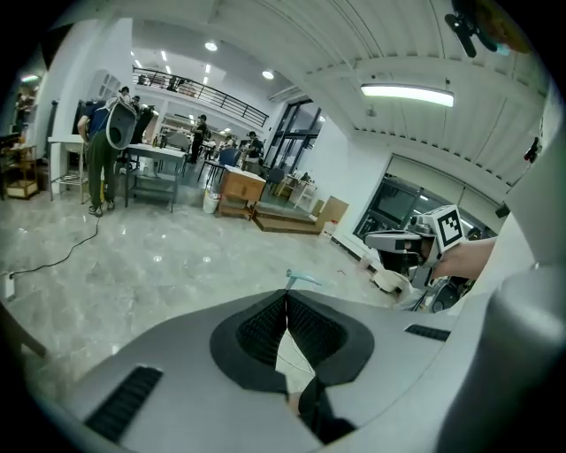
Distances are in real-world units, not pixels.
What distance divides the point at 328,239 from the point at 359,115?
3016 millimetres

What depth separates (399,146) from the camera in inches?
85.64

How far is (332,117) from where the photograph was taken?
2497 millimetres

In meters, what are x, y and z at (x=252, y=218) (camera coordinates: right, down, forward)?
(-0.600, -0.142, 2.467)

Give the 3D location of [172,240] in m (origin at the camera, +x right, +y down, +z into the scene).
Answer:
(-1.151, 0.141, 1.129)

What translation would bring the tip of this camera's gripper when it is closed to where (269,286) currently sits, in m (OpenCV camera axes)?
(-0.153, 0.522, 1.105)

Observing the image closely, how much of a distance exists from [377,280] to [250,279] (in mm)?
2287

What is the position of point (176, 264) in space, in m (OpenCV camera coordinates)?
(-0.923, 0.322, 0.938)

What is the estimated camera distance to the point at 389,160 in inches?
96.04

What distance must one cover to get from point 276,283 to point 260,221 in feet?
4.119

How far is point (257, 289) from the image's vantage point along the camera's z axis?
1121 mm

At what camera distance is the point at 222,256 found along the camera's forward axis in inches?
51.32

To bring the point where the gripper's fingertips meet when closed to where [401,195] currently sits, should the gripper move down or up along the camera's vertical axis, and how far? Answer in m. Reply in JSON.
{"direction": "up", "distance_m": 0.748}

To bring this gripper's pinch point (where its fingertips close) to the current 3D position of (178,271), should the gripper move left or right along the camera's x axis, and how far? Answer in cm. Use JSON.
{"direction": "left", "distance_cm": 87.4}

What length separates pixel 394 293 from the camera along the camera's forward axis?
2050mm

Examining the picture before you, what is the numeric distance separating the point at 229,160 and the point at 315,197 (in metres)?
2.659

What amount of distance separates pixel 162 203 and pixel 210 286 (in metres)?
1.596

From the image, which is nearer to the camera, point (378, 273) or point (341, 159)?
point (378, 273)

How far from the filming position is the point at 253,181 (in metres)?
2.022

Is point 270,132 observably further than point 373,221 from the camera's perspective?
Yes

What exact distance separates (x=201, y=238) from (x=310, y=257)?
62.36 inches

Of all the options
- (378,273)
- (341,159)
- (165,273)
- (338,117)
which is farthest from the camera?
(341,159)

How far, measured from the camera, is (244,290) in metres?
1.053

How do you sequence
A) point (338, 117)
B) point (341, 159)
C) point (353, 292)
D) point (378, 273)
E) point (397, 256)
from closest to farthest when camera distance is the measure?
point (397, 256) → point (353, 292) → point (378, 273) → point (338, 117) → point (341, 159)

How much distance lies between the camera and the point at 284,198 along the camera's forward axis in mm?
4275

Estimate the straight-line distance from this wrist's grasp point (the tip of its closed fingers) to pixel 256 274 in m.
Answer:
1.288
